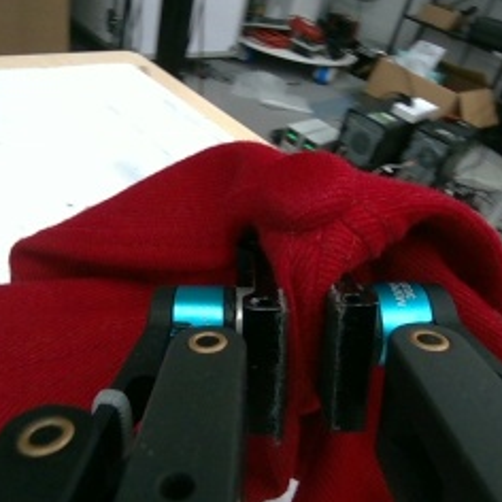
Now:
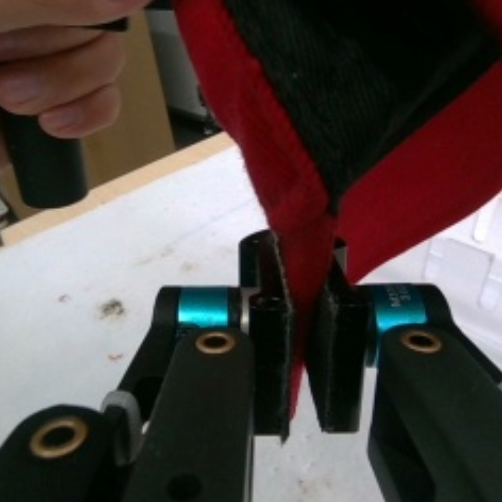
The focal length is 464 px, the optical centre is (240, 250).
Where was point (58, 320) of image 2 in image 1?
out of view
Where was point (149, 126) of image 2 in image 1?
[45, 31]
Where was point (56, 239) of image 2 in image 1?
out of view
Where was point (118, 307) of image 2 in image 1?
out of view
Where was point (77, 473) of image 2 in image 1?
on the gripper
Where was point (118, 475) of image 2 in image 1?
on the gripper
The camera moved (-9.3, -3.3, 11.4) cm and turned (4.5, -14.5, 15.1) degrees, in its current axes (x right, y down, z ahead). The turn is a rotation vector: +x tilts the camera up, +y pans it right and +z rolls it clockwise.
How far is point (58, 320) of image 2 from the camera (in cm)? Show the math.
Match in image 1: out of view, so can't triangulate
Depth by eye ≈ 37.4 cm
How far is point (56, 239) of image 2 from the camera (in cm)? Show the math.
Match in image 1: out of view, so can't triangulate
Depth by eye ≈ 48.3 cm
